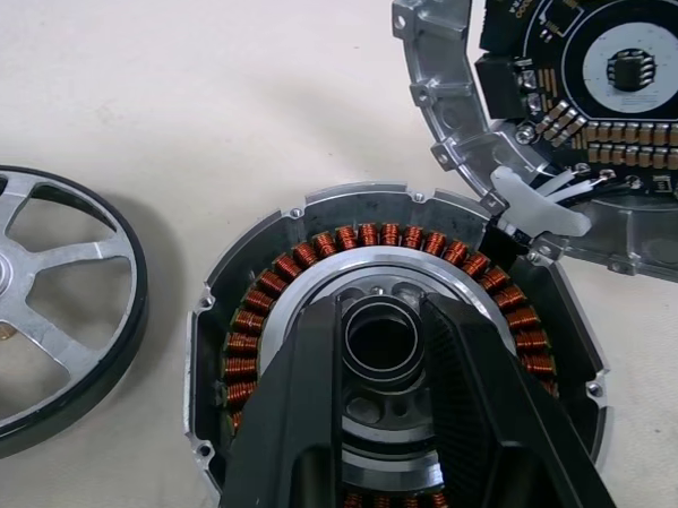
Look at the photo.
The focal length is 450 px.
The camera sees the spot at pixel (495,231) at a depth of 0.119 meters.
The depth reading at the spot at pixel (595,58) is 0.083 meters.
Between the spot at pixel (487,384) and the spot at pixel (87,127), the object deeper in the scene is the spot at pixel (87,127).
